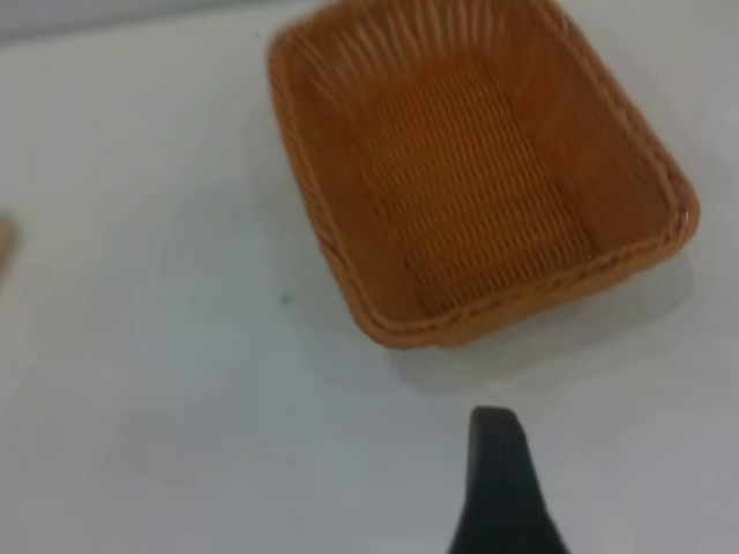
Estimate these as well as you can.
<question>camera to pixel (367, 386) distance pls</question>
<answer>465 mm.</answer>
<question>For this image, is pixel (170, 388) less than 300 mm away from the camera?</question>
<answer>No.</answer>
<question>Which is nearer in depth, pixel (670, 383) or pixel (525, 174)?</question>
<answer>Pixel (670, 383).</answer>
